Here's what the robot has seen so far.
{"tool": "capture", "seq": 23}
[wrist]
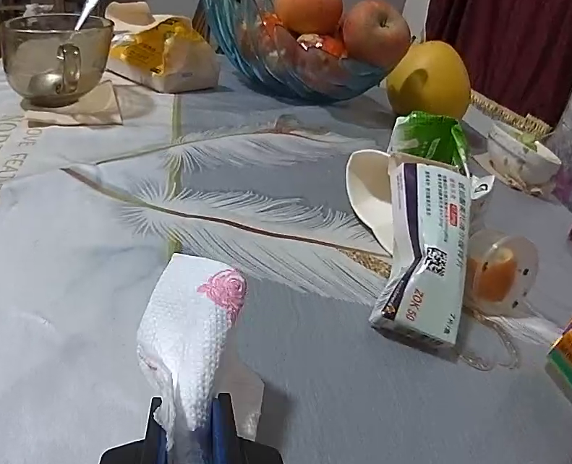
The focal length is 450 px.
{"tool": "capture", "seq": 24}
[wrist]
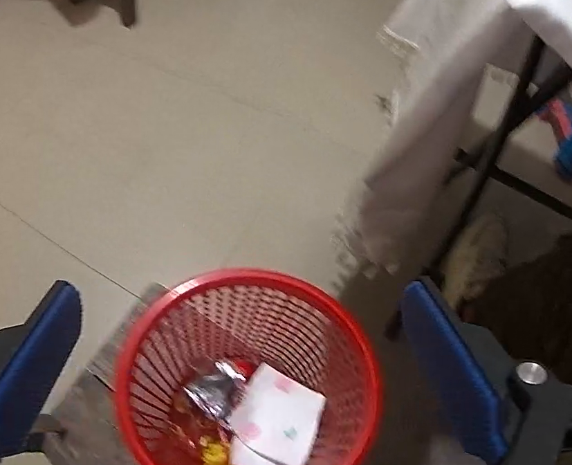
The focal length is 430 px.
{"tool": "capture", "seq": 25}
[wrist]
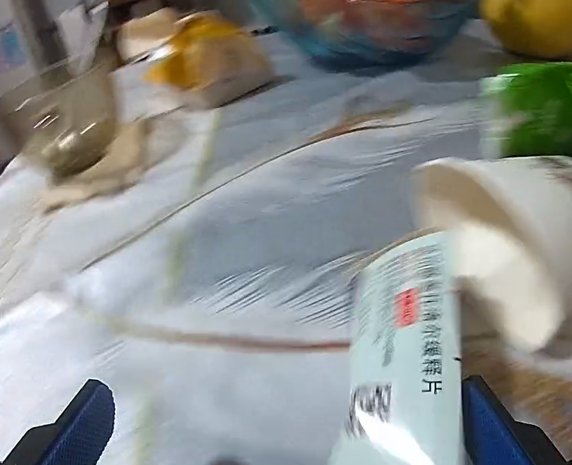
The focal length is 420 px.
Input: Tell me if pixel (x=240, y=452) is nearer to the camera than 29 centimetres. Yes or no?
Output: Yes.
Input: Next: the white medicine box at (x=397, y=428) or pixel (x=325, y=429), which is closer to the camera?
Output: The white medicine box at (x=397, y=428) is in front.
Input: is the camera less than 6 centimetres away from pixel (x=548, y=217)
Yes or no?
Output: No.
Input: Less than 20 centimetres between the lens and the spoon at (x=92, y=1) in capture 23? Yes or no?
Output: No.
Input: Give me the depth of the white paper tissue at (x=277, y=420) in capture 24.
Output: It's roughly 38 centimetres from the lens.
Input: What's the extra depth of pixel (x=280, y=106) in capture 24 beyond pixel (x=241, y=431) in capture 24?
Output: Estimated 76 centimetres.
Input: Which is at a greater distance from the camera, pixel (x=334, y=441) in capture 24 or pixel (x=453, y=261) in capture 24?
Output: Pixel (x=453, y=261) in capture 24 is further away.
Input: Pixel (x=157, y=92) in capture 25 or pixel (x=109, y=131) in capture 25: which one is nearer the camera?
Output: Pixel (x=109, y=131) in capture 25 sits closer.
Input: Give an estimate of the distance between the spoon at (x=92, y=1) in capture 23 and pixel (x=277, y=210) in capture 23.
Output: Somewhere around 30 centimetres.
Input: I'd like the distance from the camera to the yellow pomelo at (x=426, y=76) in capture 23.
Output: Estimated at 57 centimetres.
